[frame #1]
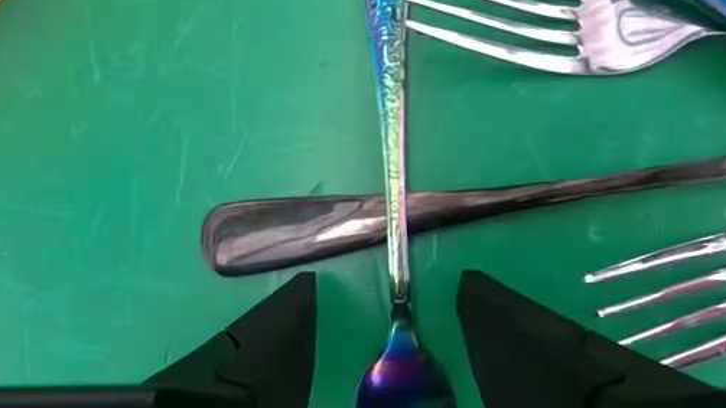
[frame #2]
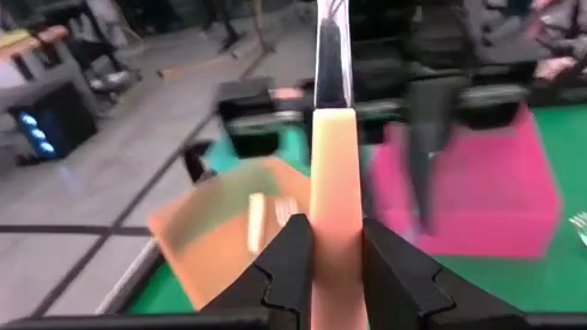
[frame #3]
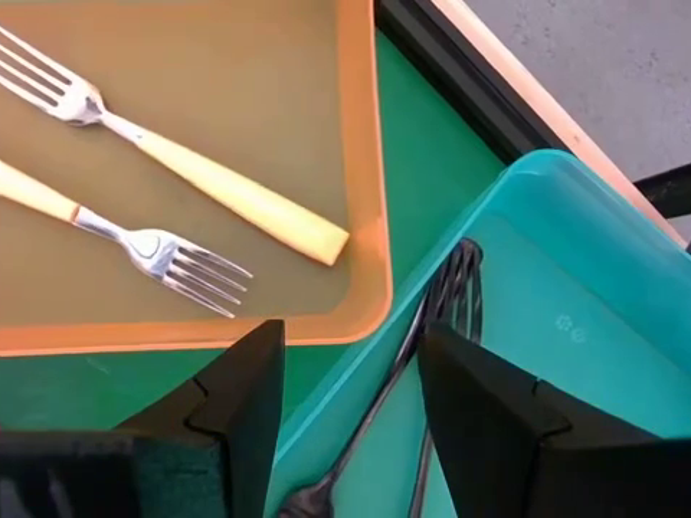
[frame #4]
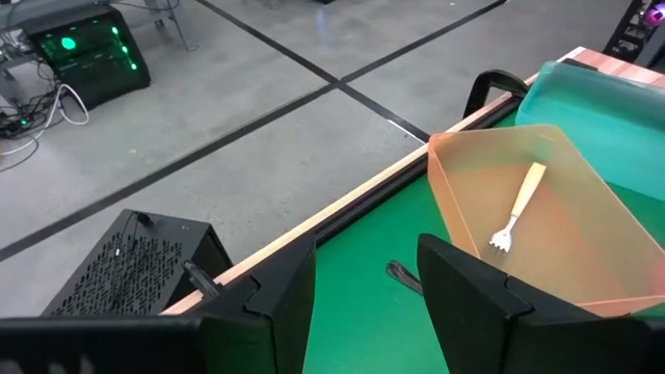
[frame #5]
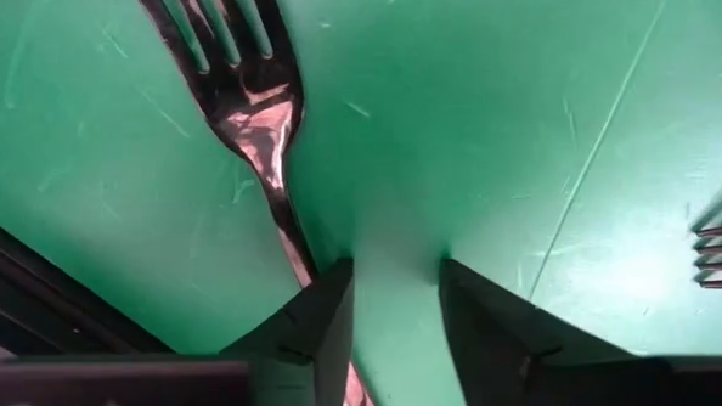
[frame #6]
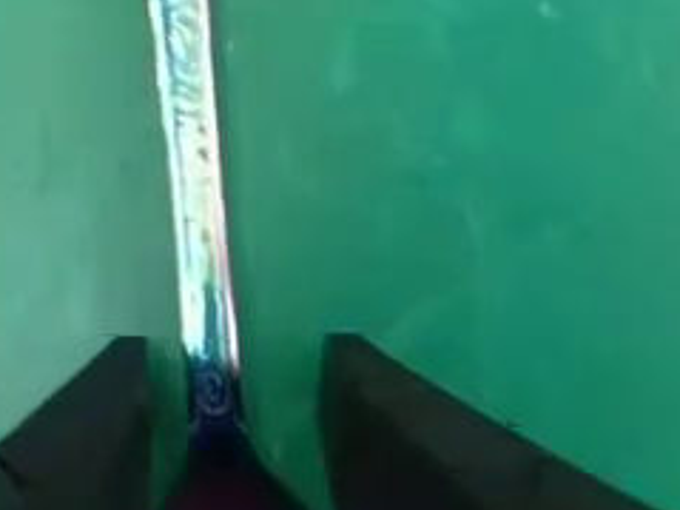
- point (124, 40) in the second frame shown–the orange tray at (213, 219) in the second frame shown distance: 4.820 m
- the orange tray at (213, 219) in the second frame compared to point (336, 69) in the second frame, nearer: Point (336, 69) in the second frame
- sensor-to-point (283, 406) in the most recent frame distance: 0.101 m
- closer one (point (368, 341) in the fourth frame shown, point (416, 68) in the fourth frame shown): Point (368, 341) in the fourth frame shown
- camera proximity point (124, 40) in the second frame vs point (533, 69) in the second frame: Point (533, 69) in the second frame
